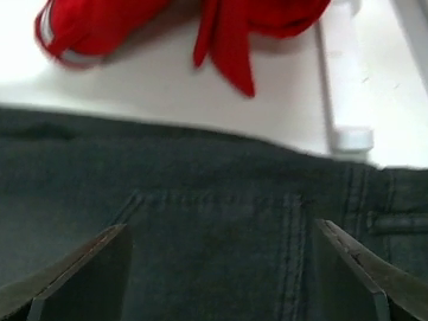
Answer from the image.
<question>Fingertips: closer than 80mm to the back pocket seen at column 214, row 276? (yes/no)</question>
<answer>no</answer>
